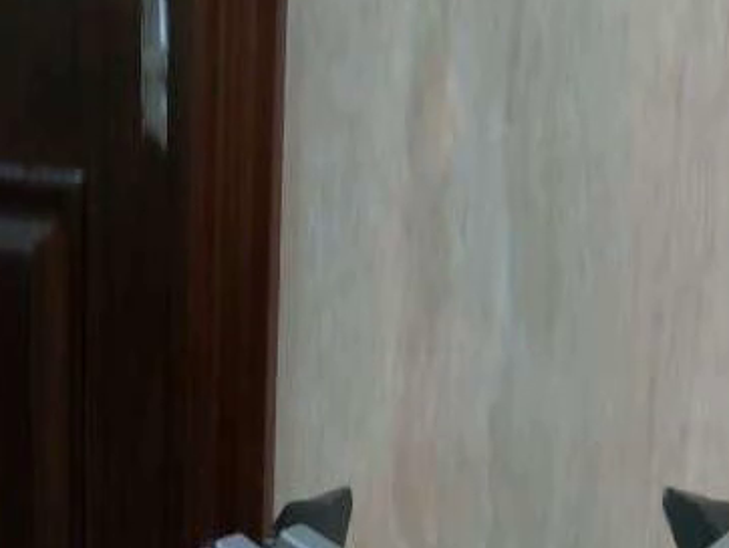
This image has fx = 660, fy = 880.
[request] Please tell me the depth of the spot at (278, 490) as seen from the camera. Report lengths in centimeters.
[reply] Maybe 42.3 cm.
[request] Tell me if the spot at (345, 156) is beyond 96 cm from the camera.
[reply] no
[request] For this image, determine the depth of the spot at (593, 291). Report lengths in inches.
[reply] It's roughly 14.9 in from the lens.
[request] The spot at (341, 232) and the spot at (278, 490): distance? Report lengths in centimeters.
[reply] Best guess: 12.9 cm.
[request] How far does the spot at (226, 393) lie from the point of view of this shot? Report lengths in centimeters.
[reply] 40.4 cm from the camera.
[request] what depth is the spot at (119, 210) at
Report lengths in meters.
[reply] I'd say 0.532 m.
